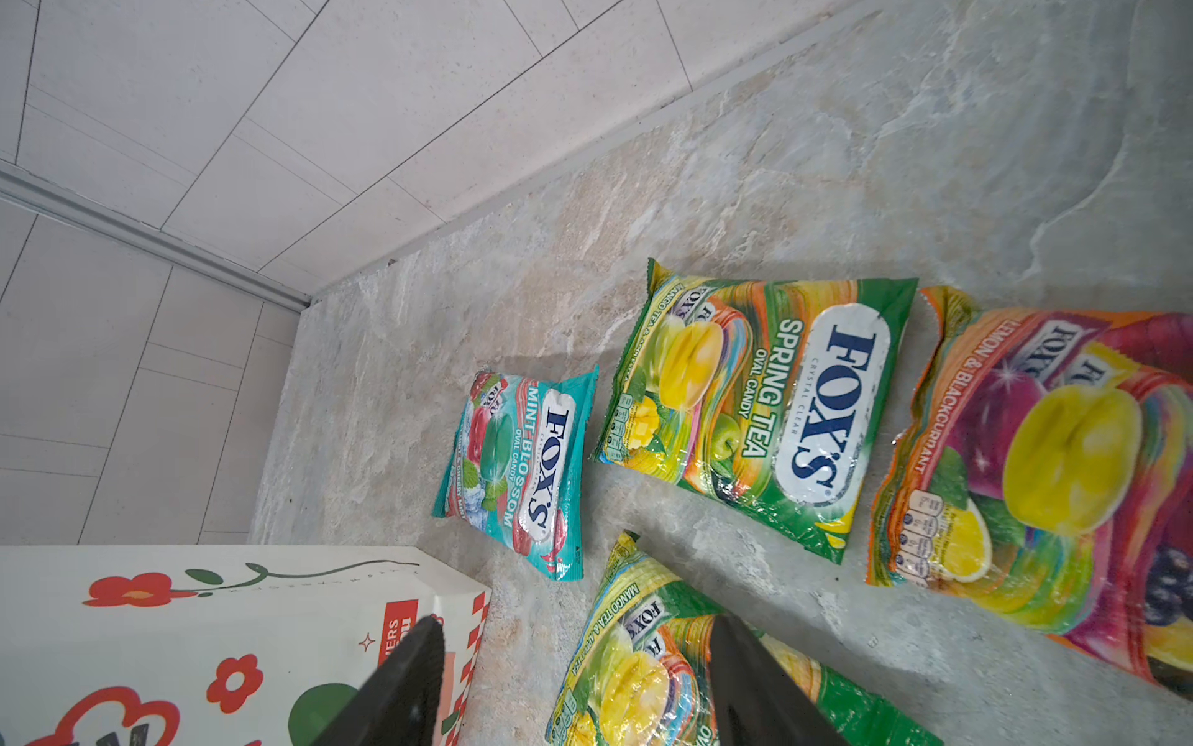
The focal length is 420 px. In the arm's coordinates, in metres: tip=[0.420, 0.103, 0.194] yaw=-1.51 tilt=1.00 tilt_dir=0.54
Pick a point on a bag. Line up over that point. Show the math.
Bag: pixel (1033, 508)
Going straight down, the gripper lands at: (756, 604)
Offset right in the image ~ 0.110 m
Offset up in the image ~ 0.033 m
Image right, in the arm's axes = (cos(yaw), sin(yaw)) = (cos(-1.51), sin(-1.51)) = (0.061, -0.998)
Image up, in the arm's axes = (-sin(yaw), cos(yaw)) = (0.998, 0.061)
Move = offset right * image right + offset up * image up = 0.110 * (0.061, -0.998) + 0.033 * (0.998, 0.061) = (0.040, -0.108) m
Target = tip + move = (0.420, 0.103) + (0.040, -0.108) = (0.460, -0.005) m
Distance to move = sqrt(0.040**2 + (-0.108)**2) = 0.115 m
Lined up already (within 0.02 m)? 0.115 >= 0.02, so no
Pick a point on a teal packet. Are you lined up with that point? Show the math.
Teal packet: pixel (511, 477)
Going straight down, the gripper lands at: (756, 604)
Offset right in the image ~ -0.155 m
Offset up in the image ~ 0.079 m
Image right, in the arm's axes = (cos(yaw), sin(yaw)) = (cos(-1.51), sin(-1.51)) = (0.061, -0.998)
Image up, in the arm's axes = (-sin(yaw), cos(yaw)) = (0.998, 0.061)
Move = offset right * image right + offset up * image up = -0.155 * (0.061, -0.998) + 0.079 * (0.998, 0.061) = (0.069, 0.160) m
Target = tip + move = (0.420, 0.103) + (0.069, 0.160) = (0.489, 0.263) m
Distance to move = sqrt(0.069**2 + 0.160**2) = 0.174 m
Lined up (within 0.02 m)? 0.174 >= 0.02, so no
